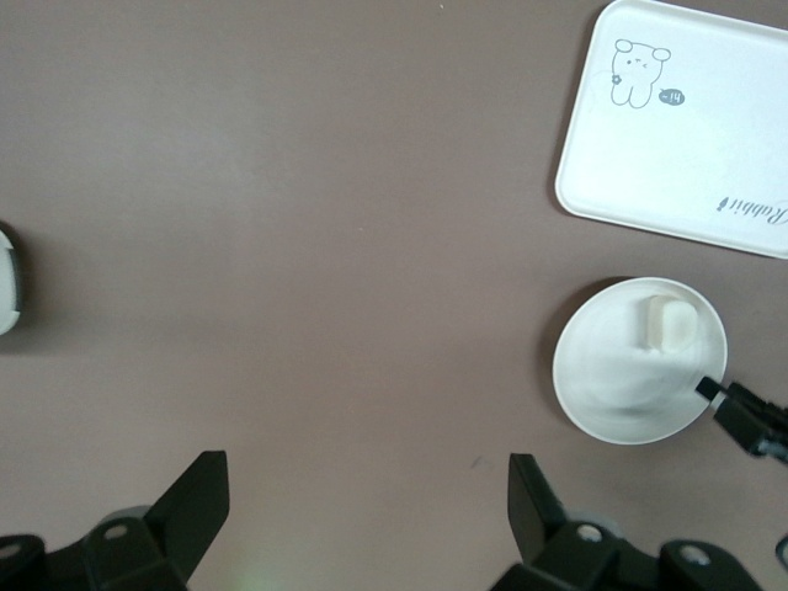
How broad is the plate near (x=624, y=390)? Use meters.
About 0.202 meters
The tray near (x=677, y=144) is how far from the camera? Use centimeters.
About 51.1 centimeters
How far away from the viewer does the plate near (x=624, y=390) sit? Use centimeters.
About 57.2 centimeters
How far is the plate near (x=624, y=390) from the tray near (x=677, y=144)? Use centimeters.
About 28.5 centimeters
